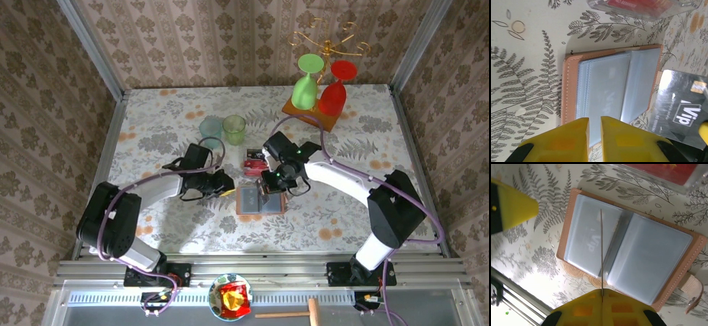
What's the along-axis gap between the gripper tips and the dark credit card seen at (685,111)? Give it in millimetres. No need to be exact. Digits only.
54
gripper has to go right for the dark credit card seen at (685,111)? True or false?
true
